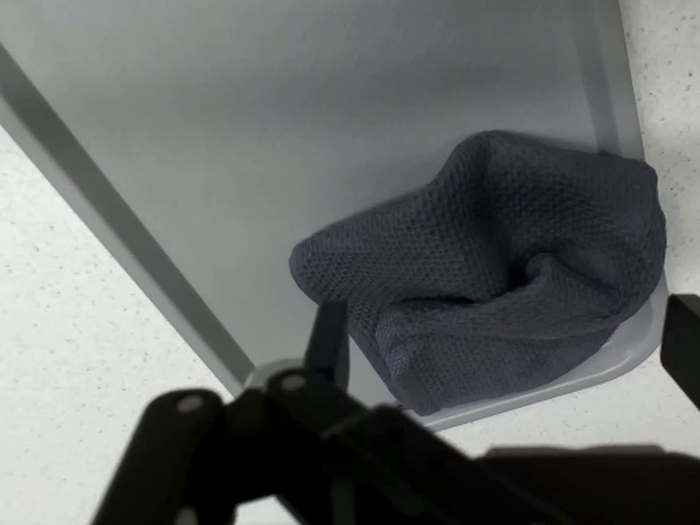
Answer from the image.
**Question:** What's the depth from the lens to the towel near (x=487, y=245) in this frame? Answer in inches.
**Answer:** In this image, the depth of the towel near (x=487, y=245) is roughly 13.2 inches.

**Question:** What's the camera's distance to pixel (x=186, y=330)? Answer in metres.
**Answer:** Pixel (x=186, y=330) appears at a camera distance of 0.383 metres.

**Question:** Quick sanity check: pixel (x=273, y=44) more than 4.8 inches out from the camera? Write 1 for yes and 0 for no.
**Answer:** 1

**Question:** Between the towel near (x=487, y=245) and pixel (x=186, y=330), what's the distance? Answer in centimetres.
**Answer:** The vector from the towel near (x=487, y=245) to pixel (x=186, y=330) has a length of 19.5 centimetres.

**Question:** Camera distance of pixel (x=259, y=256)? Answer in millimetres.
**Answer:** Relative to the camera, pixel (x=259, y=256) sits at a depth of 367 millimetres.

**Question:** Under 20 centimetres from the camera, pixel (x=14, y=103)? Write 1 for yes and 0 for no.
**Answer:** 0

